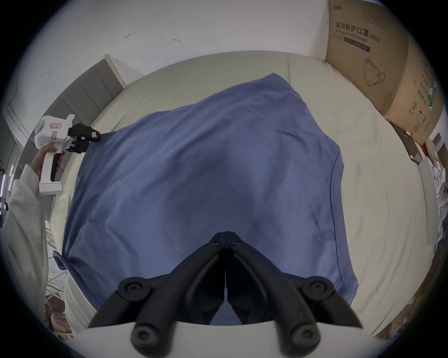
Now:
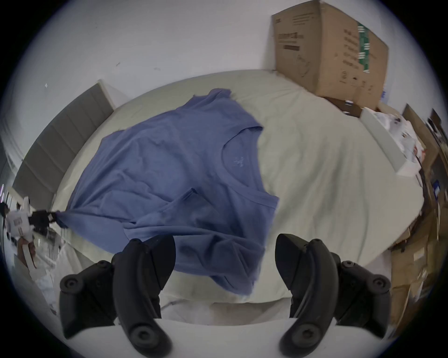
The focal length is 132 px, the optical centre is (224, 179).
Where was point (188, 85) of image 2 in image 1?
[220, 63]
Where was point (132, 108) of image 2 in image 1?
[142, 89]
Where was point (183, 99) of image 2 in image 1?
[214, 84]
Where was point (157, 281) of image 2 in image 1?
on the gripper
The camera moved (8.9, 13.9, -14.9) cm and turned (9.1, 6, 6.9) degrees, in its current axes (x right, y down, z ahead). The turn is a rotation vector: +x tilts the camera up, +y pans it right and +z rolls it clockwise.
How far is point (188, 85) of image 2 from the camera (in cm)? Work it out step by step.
Match in image 1: (220, 63)
Lens distortion: too large to triangulate
Depth by eye ≈ 63.8 cm
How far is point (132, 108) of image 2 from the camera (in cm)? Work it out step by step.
Match in image 1: (142, 89)
Lens distortion: too large to triangulate
Depth by eye ≈ 62.8 cm
